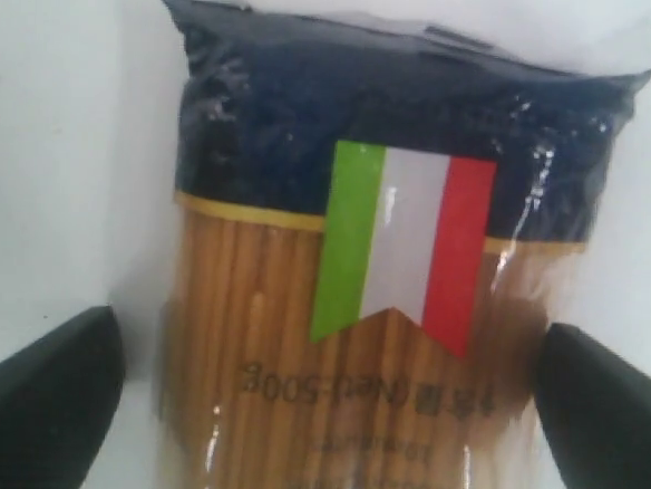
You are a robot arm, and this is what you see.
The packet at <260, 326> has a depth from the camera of 10cm.
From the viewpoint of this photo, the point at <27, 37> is 12cm away.
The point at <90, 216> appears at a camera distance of 12cm.
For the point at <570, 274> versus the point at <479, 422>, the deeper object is the point at <570, 274>.
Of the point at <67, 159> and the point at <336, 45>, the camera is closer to the point at <336, 45>.
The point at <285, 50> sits 10cm from the camera.
